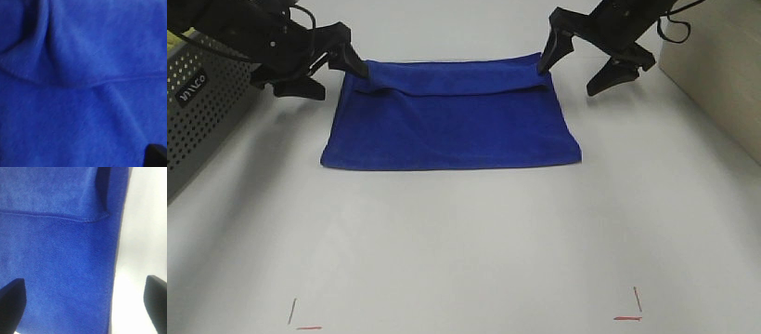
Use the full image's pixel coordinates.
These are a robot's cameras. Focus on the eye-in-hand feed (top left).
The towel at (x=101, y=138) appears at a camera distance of 8.5in.
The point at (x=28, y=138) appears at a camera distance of 7.1in.
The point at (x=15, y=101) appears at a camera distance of 7.0in.
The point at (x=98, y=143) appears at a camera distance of 8.4in.
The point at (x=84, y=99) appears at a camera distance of 8.2in.
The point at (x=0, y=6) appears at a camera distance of 7.1in.
